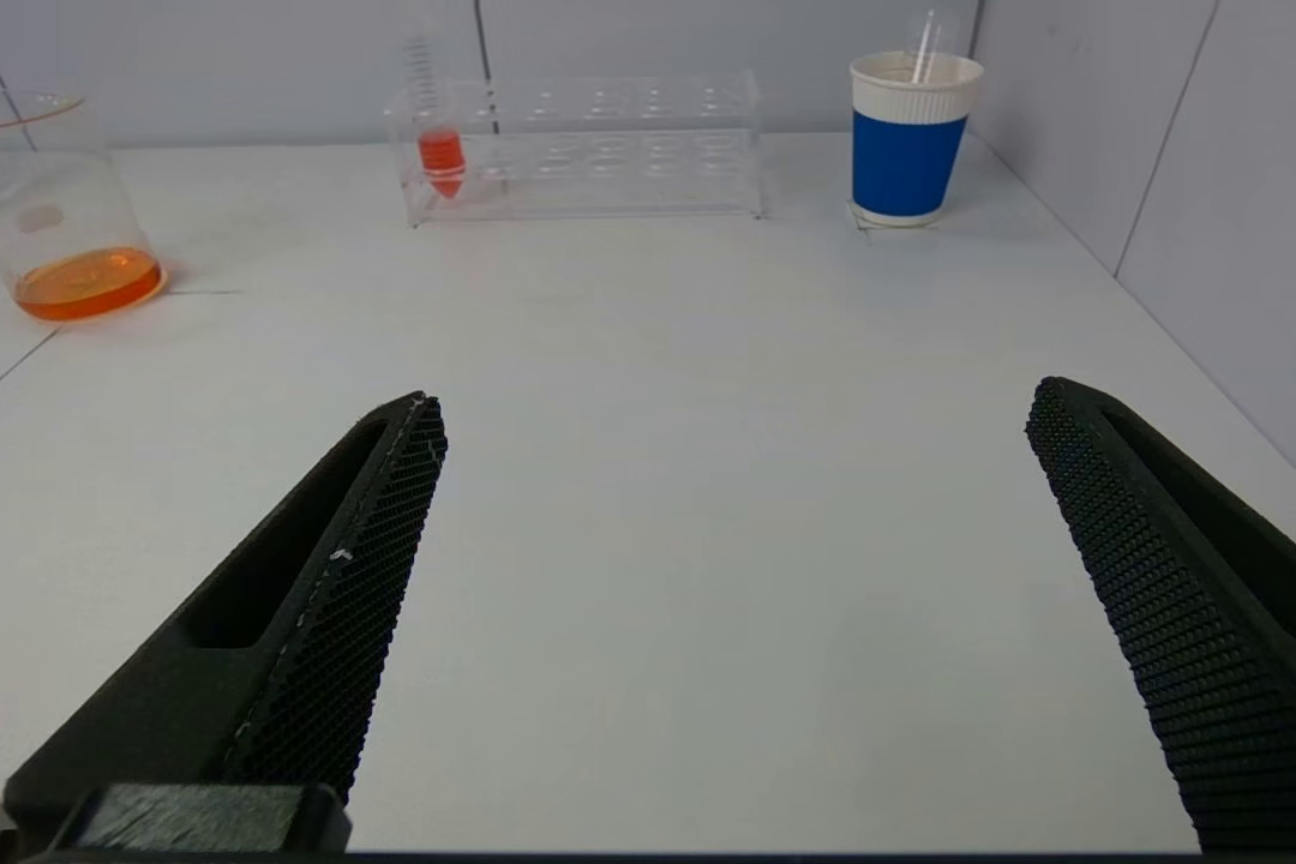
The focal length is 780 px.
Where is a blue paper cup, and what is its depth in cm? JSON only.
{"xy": [907, 115], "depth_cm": 45.2}
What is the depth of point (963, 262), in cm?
47.0
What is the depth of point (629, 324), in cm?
41.9
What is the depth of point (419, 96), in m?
0.578
